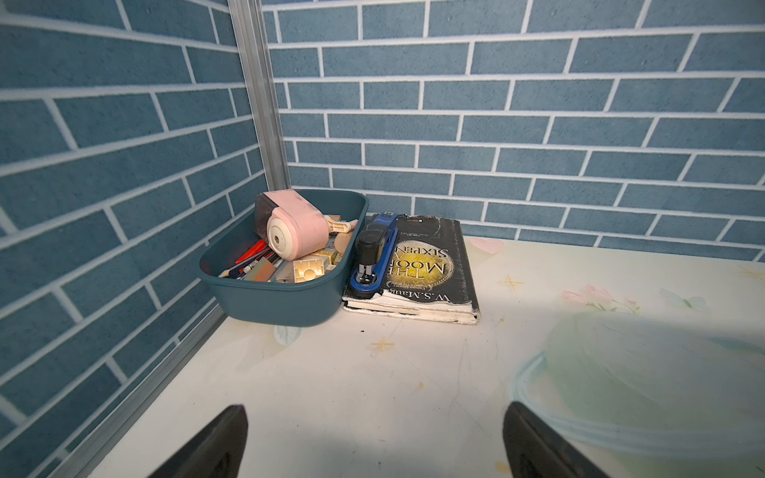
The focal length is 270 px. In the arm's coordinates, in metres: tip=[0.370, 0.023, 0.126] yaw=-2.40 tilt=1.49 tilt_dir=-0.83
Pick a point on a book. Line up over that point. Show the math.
Book: at (430, 264)
Going straight down, the gripper lands: below the picture
Error right in the picture ≈ 0.073 m
Error up in the picture ≈ 0.231 m
Picture right, in the arm's axes = (cos(yaw), sin(yaw)) = (cos(-2.40), sin(-2.40)) = (-0.737, -0.675)
Picture up, in the arm's axes = (-sin(yaw), cos(yaw)) = (0.675, -0.737)
Move = error right * picture right + error up * picture up = 0.073 * (-0.737, -0.675) + 0.231 * (0.675, -0.737) = (0.102, -0.220) m
Goal = tip + move = (0.370, 0.023) + (0.102, -0.220) = (0.472, -0.197) m
Distance to move = sqrt(0.102^2 + (-0.220)^2) = 0.242 m
Lined up before moving (within 0.02 m)? 0.242 >= 0.02, so no
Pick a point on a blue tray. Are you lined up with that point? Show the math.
Blue tray: at (285, 298)
Going straight down, the gripper lands: below the picture
Error right in the picture ≈ -0.083 m
Error up in the picture ≈ 0.143 m
Picture right, in the arm's axes = (cos(yaw), sin(yaw)) = (cos(-2.40), sin(-2.40)) = (-0.737, -0.675)
Picture up, in the arm's axes = (-sin(yaw), cos(yaw)) = (0.675, -0.737)
Move = error right * picture right + error up * picture up = -0.083 * (-0.737, -0.675) + 0.143 * (0.675, -0.737) = (0.158, -0.049) m
Goal = tip + move = (0.370, 0.023) + (0.158, -0.049) = (0.528, -0.026) m
Distance to move = sqrt(0.158^2 + (-0.049)^2) = 0.165 m
Lined up (within 0.02 m)? 0.165 >= 0.02, so no
